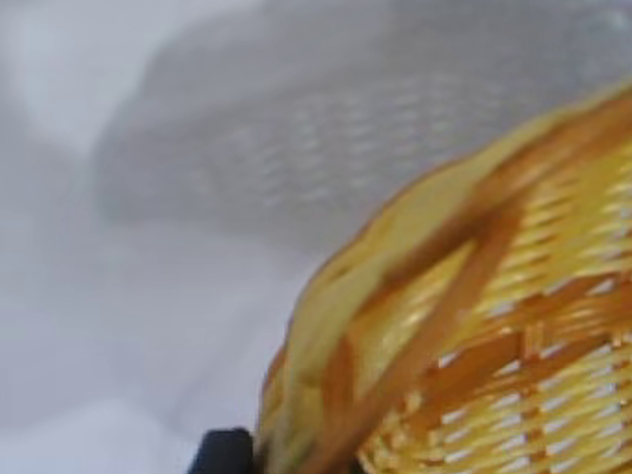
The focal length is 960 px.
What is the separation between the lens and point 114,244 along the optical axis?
234 mm

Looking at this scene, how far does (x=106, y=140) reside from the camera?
0.752 ft

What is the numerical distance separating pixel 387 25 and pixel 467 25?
0.072ft

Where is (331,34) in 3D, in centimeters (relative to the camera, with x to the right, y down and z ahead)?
(0.4, -5.0, 24.0)

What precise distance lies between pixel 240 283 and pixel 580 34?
0.366 ft

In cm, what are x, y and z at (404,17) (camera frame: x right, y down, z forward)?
(2.2, -5.5, 24.5)

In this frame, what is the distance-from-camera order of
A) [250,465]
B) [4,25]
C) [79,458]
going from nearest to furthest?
[250,465], [4,25], [79,458]

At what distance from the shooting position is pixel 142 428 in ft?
0.803

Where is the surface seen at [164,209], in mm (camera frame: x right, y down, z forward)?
(-37, -7, 236)

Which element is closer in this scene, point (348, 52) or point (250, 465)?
point (250, 465)

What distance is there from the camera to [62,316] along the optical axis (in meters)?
0.234

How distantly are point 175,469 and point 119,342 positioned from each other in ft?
0.125

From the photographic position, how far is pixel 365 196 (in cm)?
25.1

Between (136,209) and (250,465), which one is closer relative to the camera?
(250,465)

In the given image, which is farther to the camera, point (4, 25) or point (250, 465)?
point (4, 25)

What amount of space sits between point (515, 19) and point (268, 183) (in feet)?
0.253

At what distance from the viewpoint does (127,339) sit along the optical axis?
0.239 m

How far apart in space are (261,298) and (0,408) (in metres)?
0.070

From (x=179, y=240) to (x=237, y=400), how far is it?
0.046 m

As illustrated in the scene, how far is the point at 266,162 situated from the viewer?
24.2cm

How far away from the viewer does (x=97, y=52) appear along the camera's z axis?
225 millimetres

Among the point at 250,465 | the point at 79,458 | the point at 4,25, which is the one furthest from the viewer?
the point at 79,458

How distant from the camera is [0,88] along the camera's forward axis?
220 mm
